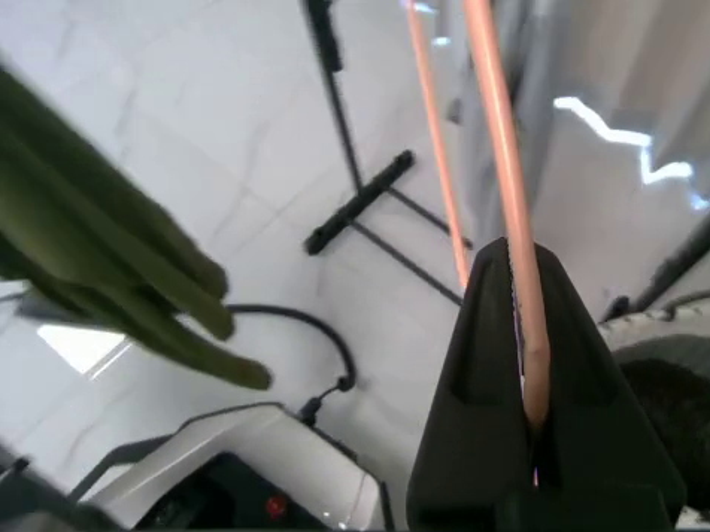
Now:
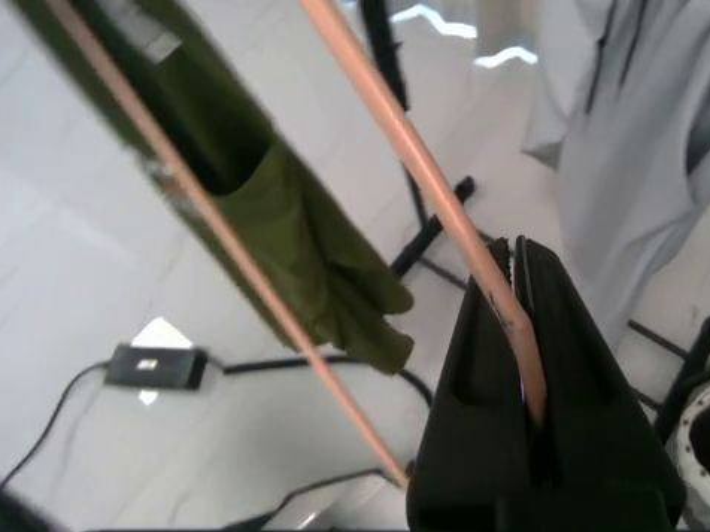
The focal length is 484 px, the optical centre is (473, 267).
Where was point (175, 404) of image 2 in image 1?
[91, 338]
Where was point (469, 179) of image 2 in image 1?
[407, 152]
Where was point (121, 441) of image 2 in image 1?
[30, 370]
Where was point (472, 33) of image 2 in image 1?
[432, 12]
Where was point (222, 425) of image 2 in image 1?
[138, 362]
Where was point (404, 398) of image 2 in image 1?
[321, 349]
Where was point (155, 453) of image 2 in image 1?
[65, 384]
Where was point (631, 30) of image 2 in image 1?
out of view
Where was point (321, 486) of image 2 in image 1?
[219, 414]
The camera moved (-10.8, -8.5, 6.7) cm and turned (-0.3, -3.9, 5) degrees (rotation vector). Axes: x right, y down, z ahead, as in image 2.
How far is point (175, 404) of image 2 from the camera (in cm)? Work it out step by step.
Match in image 1: (91, 338)
Lens distortion: small
With the camera's turn undone = (91, 338) rotated by (0.3, 3.9, -5) degrees = (149, 362)
Parallax in y = 362 - 404 = -42 px
Pixels from centre = 362 - 267 = 95 px
Depth = (focal length * move down - pixels from centre * move ahead) / parallax = (484 * (-8.5) - 95 * 6.7) / (-42) = (-4114 - 636.5) / (-42) = -4750.5 / (-42) = 113.1 cm
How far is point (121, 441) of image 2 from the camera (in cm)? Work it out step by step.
Match in image 1: (30, 370)
Lens distortion: too large to triangulate
Estimated depth: about 107.7 cm
